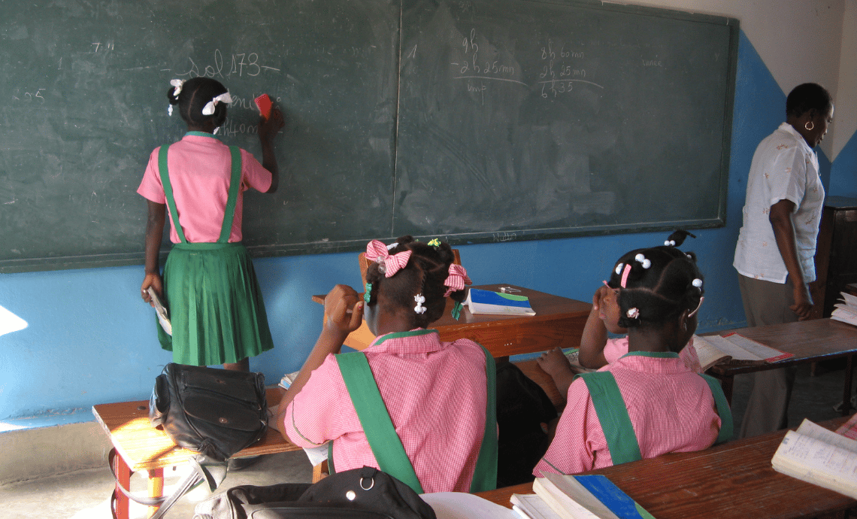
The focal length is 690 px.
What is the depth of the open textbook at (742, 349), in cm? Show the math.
Endpoints: (701, 365), (792, 354)
Actual span: about 30.7 cm
Span in pixels = sqrt((792 - 701)^2 + (365 - 354)^2) = 92 px
Depth = focal length * actual span / span in pixels = 690 * 30.7 / 92 = 230.2 cm
